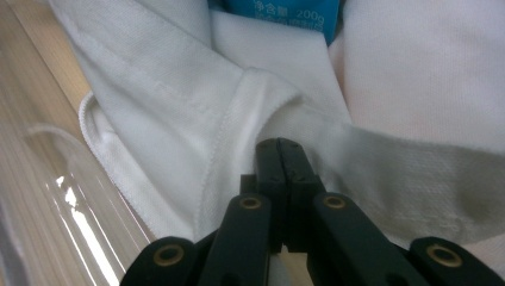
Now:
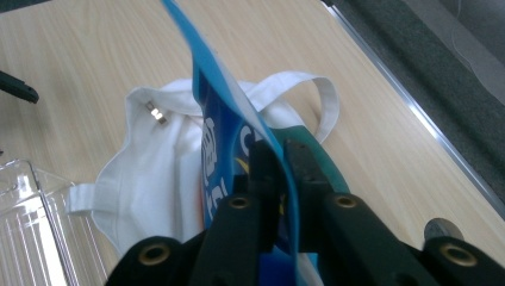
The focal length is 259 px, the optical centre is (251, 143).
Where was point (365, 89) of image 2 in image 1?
out of view
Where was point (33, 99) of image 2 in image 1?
out of view
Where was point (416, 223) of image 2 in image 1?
out of view
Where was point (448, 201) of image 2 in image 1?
out of view
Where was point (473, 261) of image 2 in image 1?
on the gripper
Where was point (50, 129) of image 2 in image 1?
out of view
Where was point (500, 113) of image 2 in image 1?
out of view
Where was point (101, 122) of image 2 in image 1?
out of view
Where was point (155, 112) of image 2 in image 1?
out of view
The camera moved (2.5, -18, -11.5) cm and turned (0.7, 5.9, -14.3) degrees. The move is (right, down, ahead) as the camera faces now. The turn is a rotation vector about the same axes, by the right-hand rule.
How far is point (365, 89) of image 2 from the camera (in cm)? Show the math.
Same point in image 1: out of view, so can't triangulate
Depth by eye ≈ 36.0 cm
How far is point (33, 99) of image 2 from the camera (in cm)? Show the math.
Same point in image 1: out of view, so can't triangulate
Depth by eye ≈ 27.8 cm
